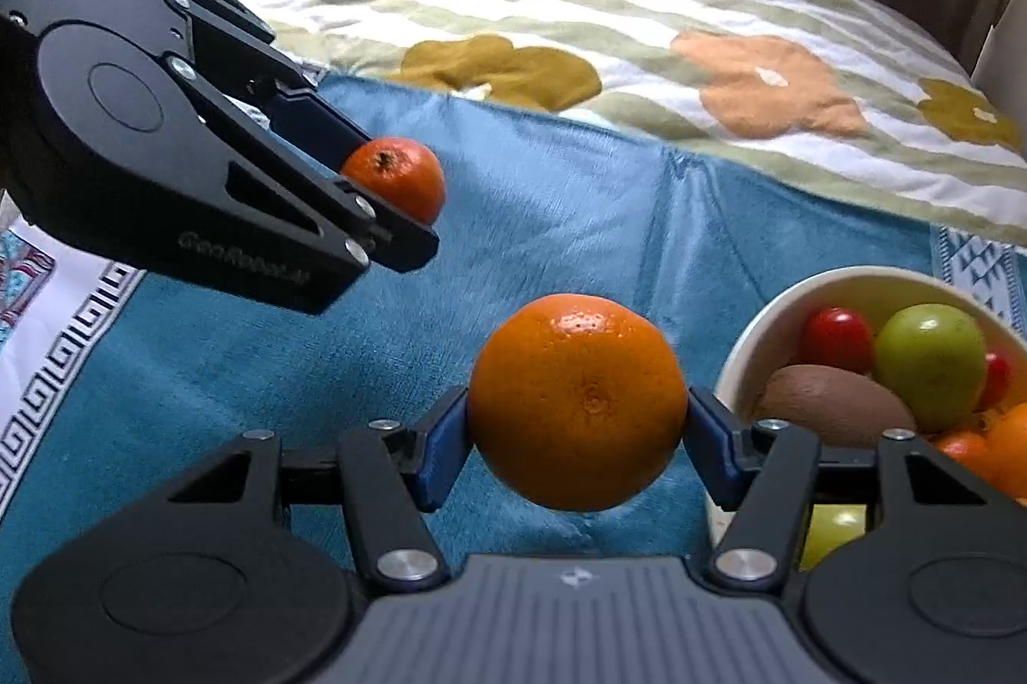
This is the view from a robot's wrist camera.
Question: How far should the jaws open to grab the large orange at pixel (576, 391), in cm? Round it.
Answer: 5

Question: Distance, the white bowl at pixel (873, 290) to the blue cloth at pixel (551, 206), in cm? Round it.
Answer: 16

